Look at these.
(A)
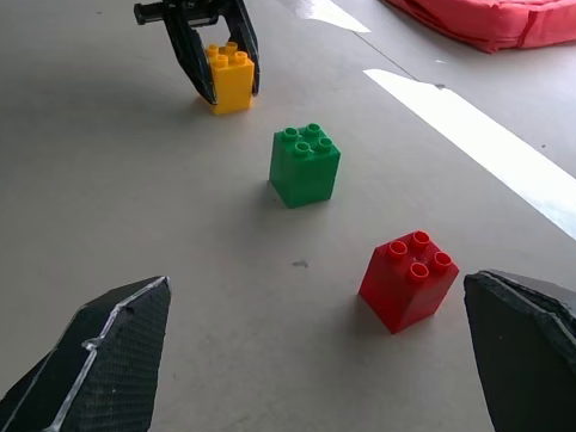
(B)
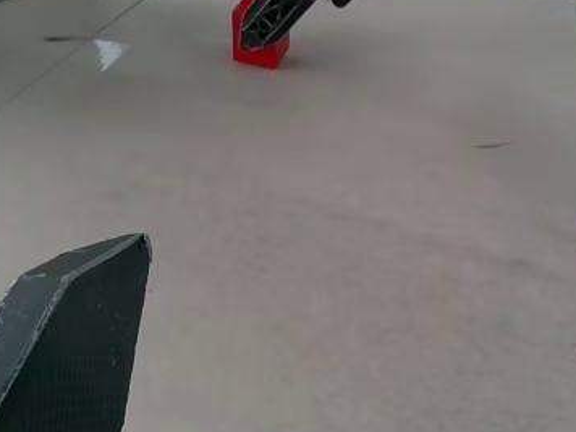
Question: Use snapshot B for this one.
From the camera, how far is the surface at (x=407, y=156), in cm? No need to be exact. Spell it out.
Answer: thirty-six centimetres

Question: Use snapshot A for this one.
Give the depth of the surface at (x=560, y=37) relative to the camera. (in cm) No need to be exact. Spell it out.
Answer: fifty-two centimetres

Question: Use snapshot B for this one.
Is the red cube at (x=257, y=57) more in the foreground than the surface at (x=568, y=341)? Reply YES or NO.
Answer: NO

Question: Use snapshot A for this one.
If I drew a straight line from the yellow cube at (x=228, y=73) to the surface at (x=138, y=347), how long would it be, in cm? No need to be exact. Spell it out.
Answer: twenty-nine centimetres

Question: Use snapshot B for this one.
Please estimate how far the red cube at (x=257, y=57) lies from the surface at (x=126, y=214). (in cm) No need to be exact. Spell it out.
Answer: seventeen centimetres

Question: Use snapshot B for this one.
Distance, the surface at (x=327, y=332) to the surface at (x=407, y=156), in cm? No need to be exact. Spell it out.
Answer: fourteen centimetres

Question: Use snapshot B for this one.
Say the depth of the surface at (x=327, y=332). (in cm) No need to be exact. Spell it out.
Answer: twenty-six centimetres

